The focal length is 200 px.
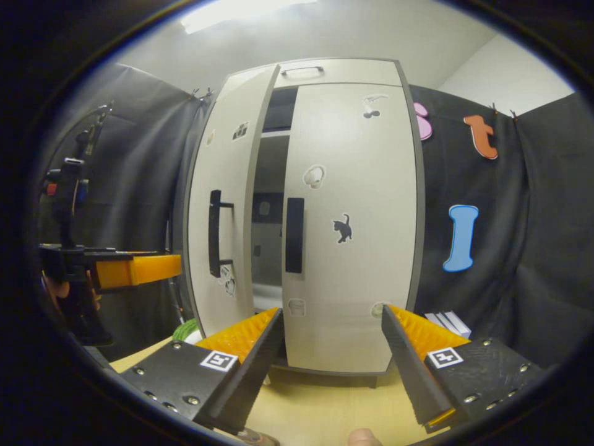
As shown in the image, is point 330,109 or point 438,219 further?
point 438,219

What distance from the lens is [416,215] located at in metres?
0.304

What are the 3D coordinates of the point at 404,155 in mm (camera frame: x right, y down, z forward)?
(196, -147, 310)

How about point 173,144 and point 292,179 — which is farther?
point 173,144

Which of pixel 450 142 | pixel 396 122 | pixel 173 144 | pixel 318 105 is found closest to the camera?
pixel 396 122

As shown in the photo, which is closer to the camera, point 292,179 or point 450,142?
point 292,179

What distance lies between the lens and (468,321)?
22.38 inches

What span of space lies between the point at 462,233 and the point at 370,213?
1.921 feet

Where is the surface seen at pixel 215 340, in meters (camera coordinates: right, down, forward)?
(-0.054, 0.079, 0.094)

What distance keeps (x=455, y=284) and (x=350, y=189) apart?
0.726 metres

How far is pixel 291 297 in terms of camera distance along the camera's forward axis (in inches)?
14.66

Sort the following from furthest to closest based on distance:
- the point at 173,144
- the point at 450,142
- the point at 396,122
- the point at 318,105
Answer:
1. the point at 173,144
2. the point at 450,142
3. the point at 318,105
4. the point at 396,122

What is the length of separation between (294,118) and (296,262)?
0.338m

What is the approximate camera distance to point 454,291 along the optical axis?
60.6cm

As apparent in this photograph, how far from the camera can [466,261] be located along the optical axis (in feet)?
1.911

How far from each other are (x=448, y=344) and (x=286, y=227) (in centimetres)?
30.7

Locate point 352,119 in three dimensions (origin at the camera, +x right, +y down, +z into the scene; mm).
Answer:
(103, -241, 340)

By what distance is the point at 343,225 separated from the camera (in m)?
0.341

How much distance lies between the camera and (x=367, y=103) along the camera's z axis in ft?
1.090

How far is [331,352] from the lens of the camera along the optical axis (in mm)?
349

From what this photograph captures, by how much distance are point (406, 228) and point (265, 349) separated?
0.309 meters

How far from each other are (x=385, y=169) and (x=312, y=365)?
0.521m

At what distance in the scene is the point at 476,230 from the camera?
1.821ft
